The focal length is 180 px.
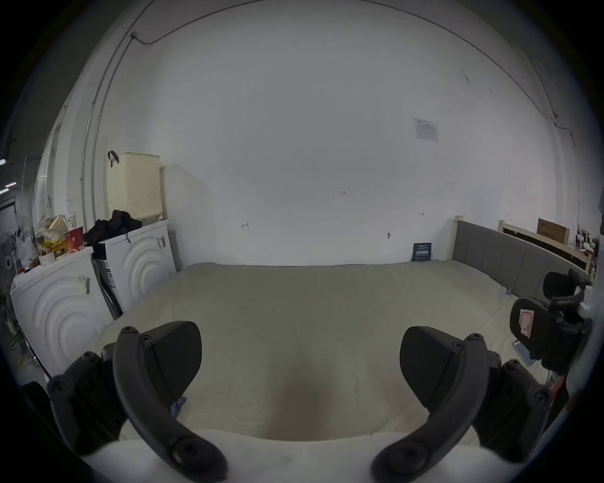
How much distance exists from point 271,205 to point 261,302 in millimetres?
636

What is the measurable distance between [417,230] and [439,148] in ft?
2.209

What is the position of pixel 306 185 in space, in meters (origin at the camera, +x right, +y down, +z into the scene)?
(0.026, -0.358, 1.092)

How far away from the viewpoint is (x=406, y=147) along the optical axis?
3.230 feet

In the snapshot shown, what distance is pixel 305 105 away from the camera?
944 mm

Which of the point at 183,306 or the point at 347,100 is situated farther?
the point at 347,100

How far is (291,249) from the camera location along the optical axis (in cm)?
120.2

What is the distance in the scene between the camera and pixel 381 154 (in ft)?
3.326

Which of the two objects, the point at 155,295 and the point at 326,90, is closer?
the point at 155,295

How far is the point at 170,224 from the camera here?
1186mm

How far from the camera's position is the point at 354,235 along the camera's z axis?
3.812ft

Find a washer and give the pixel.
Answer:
(143, 258)

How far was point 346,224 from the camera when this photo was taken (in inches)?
45.14

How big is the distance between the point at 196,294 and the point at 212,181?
0.763m

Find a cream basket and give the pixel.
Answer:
[135, 185]

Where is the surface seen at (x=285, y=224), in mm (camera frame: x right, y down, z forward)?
(-109, -114, 1161)

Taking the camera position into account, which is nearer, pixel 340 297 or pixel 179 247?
pixel 340 297

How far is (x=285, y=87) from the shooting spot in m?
0.907

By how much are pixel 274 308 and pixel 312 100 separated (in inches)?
48.87
